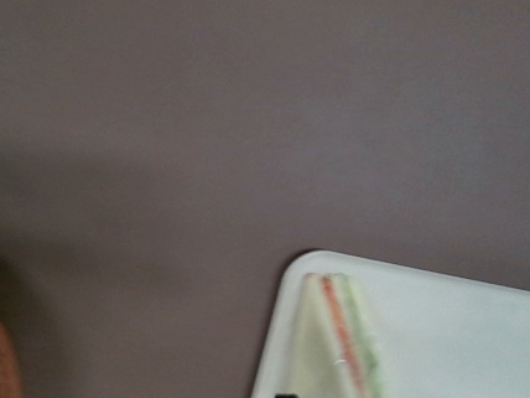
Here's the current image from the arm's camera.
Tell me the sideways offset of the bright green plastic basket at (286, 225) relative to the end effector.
I'd need a view that shows the bright green plastic basket, and this one doesn't.
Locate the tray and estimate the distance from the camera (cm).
(492, 372), 47.3 centimeters
